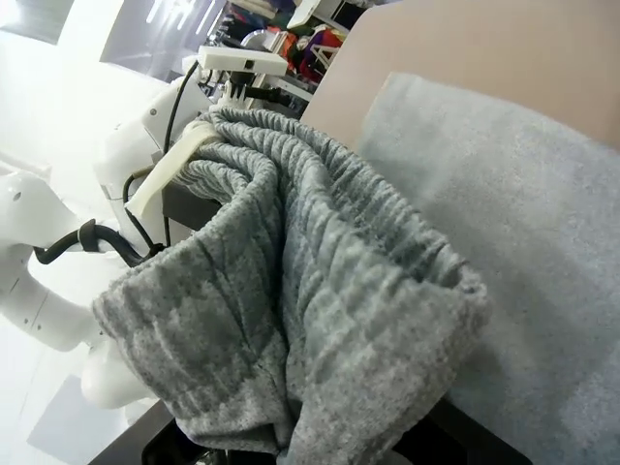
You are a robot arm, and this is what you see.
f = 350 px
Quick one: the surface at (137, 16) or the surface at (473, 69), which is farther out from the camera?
The surface at (137, 16) sits farther back.
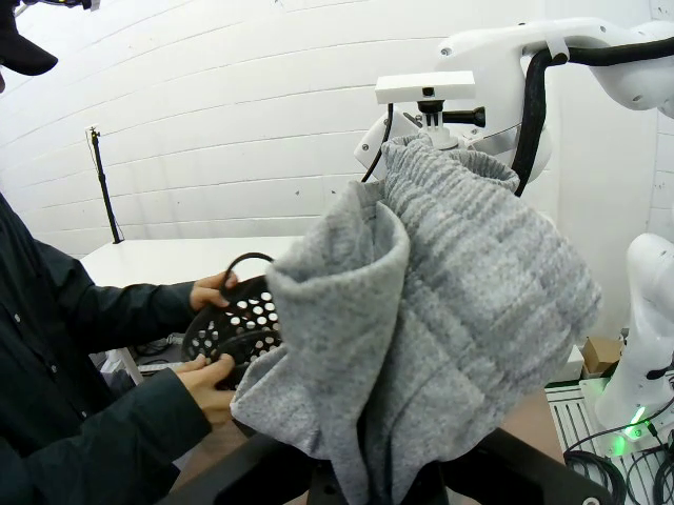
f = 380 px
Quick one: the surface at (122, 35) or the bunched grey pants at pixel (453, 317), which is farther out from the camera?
The surface at (122, 35) sits farther back.
